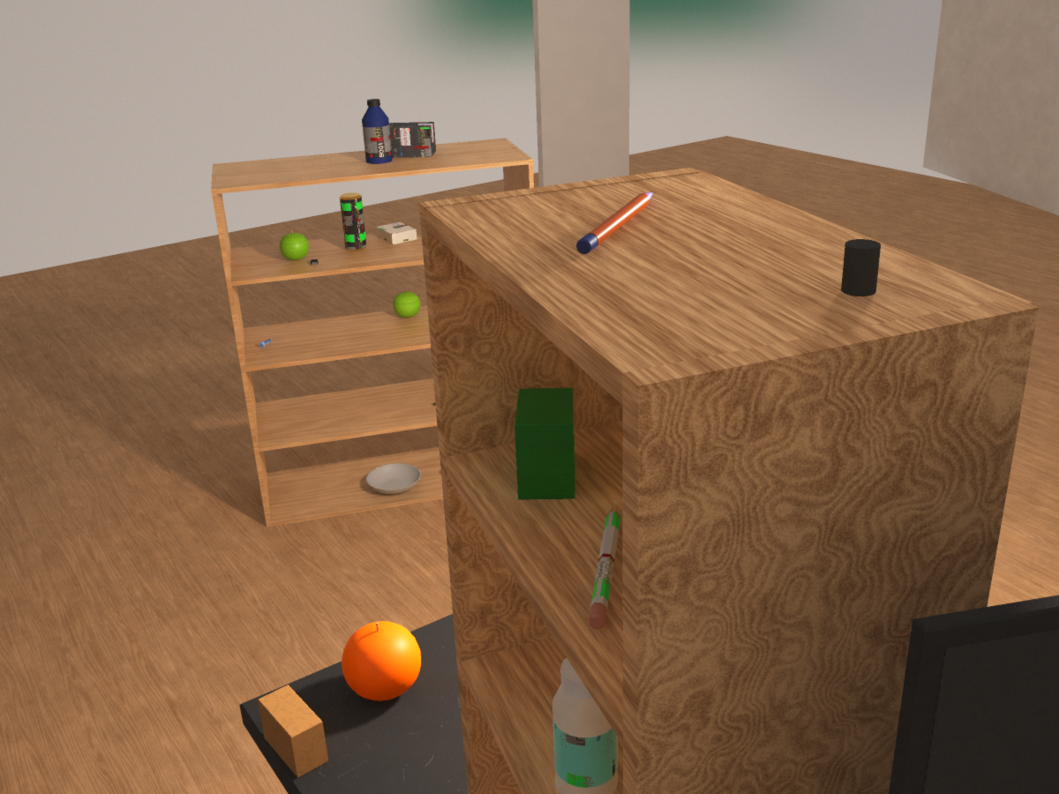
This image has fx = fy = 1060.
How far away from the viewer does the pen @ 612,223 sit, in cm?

61.8

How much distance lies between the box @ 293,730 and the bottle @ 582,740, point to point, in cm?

41.3

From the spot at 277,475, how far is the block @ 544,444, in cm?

233.8

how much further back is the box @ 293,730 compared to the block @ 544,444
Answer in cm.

30.4

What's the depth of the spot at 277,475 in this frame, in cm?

291.7

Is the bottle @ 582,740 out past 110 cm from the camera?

nope

